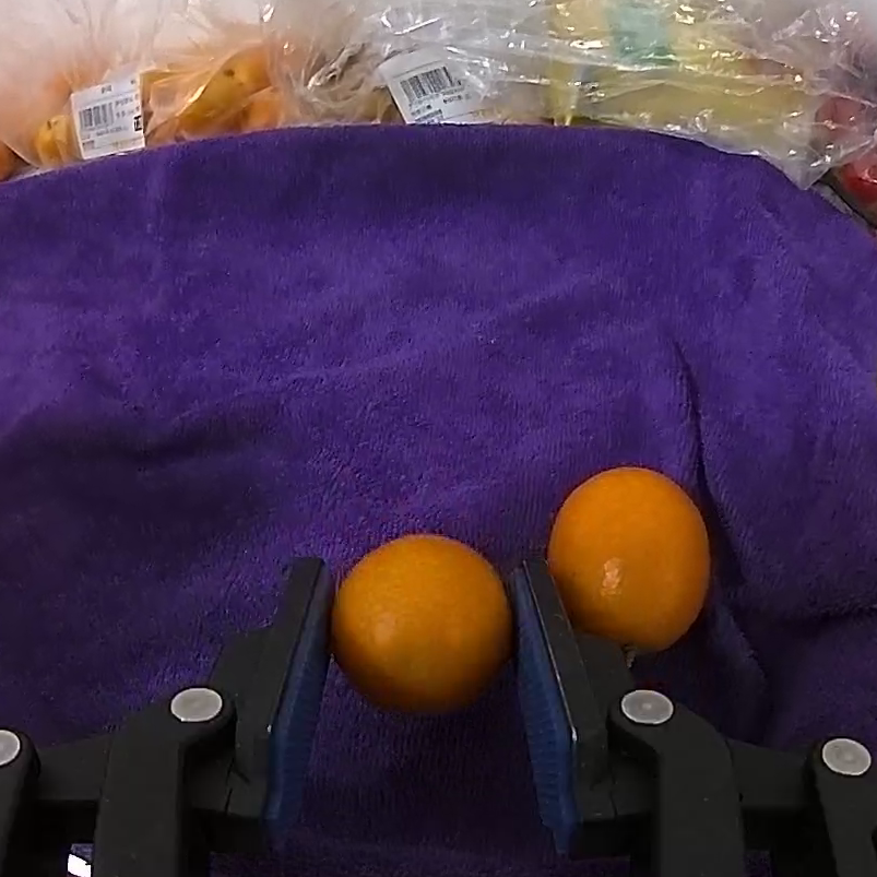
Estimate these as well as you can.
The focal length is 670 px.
Is the round orange citrus too wide to fit between the fingers when they open to 4.2 cm? True or false? false
Would carrying the purple terry towel at <365, 344> to the round orange citrus move it farther from the camera or closer to the camera? closer
vertically in the picture, does the purple terry towel at <365, 344> go down or up to reach the round orange citrus? down
